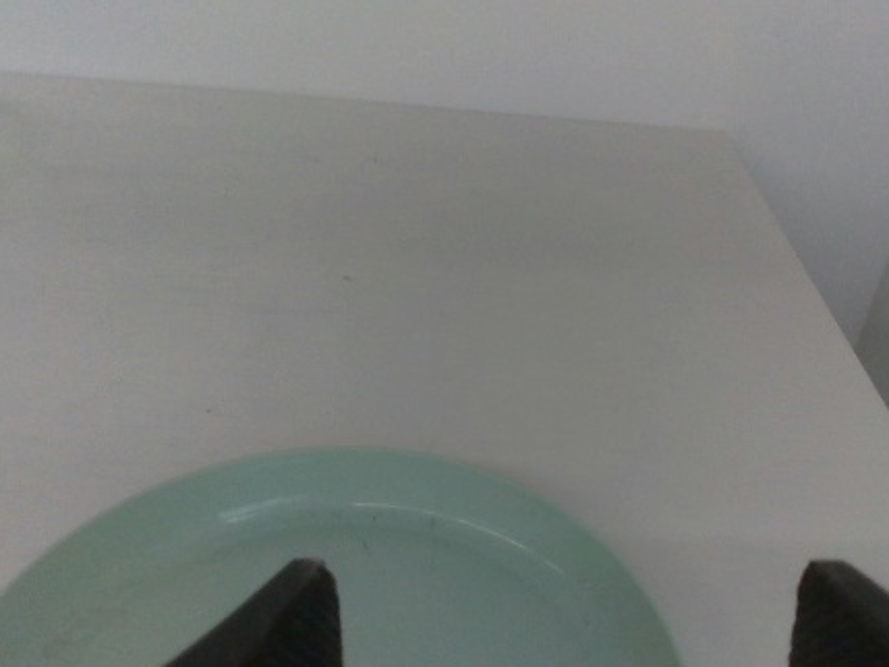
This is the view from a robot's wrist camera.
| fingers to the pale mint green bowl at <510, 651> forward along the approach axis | 12.0 cm |
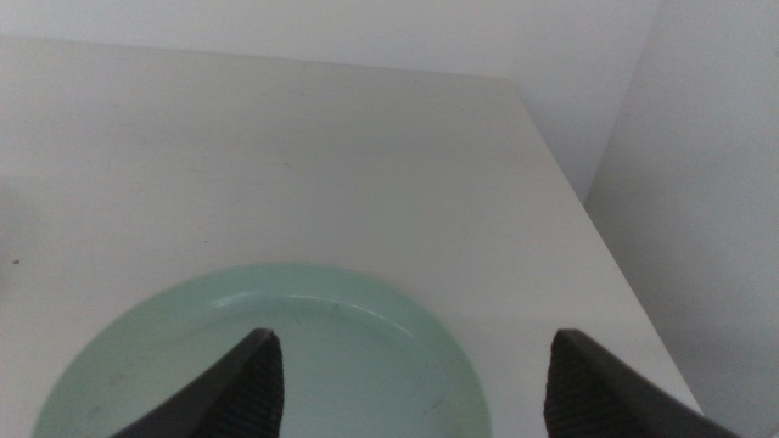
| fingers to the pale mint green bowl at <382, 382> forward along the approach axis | 12.1 cm |
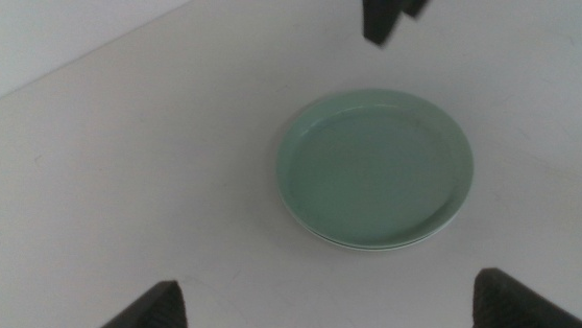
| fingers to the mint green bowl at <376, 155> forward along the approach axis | 35.6 cm |
